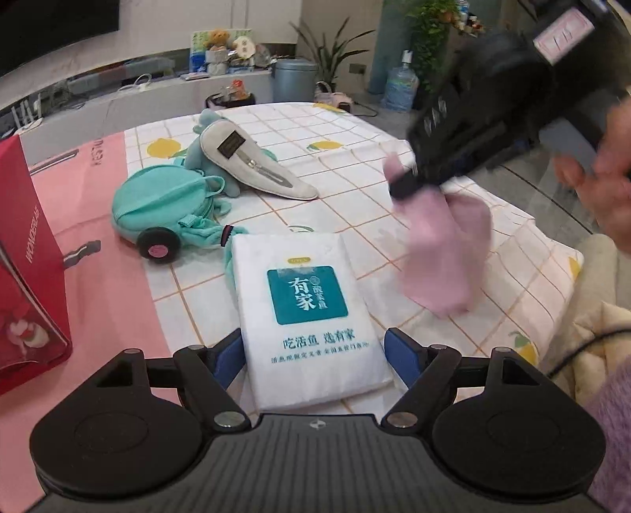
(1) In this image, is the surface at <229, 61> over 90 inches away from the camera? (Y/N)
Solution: N
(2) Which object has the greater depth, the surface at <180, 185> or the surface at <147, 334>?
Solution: surface at <180, 185>
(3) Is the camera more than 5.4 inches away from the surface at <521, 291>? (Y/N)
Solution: Y
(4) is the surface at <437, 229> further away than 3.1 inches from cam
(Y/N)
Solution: Y
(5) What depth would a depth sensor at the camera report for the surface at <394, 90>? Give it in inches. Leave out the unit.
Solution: 81.3
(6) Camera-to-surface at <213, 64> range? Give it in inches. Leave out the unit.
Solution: 51.7
